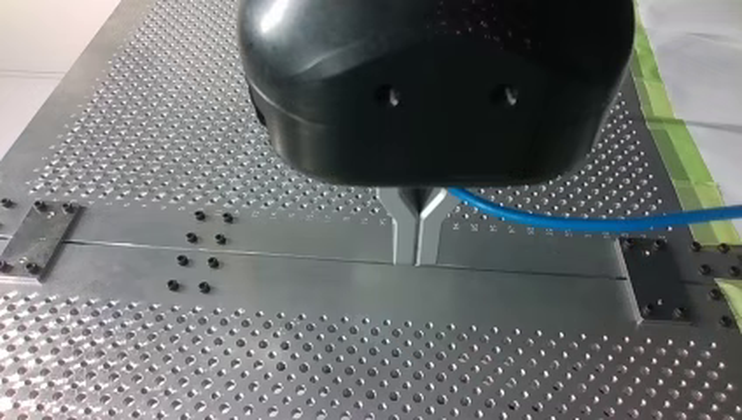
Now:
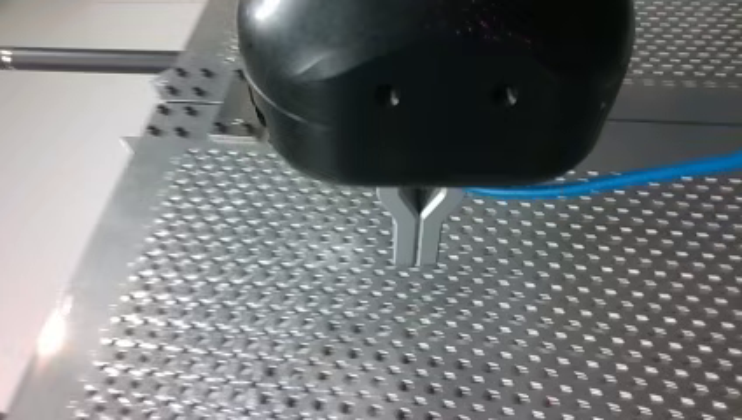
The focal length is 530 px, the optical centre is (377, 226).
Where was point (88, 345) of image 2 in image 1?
out of view
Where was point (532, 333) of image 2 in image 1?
out of view
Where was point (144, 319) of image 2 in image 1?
out of view
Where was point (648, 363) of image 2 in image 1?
out of view
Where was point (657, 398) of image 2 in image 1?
out of view
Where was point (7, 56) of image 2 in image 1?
out of view
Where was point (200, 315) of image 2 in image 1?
out of view
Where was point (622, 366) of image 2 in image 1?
out of view
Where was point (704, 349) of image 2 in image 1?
out of view
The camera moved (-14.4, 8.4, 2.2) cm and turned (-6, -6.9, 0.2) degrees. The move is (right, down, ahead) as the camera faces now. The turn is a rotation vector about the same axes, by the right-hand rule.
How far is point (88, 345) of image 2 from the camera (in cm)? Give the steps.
Same point in image 1: out of view, so can't triangulate
Depth ≈ 42.0 cm
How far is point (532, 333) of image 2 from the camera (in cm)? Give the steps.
Same point in image 1: out of view, so can't triangulate
Depth ≈ 40.0 cm
